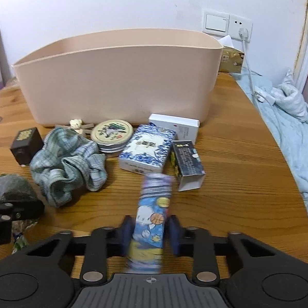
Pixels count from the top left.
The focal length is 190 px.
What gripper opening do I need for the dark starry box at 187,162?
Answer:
26 mm
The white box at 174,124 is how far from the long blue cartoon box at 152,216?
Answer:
128 mm
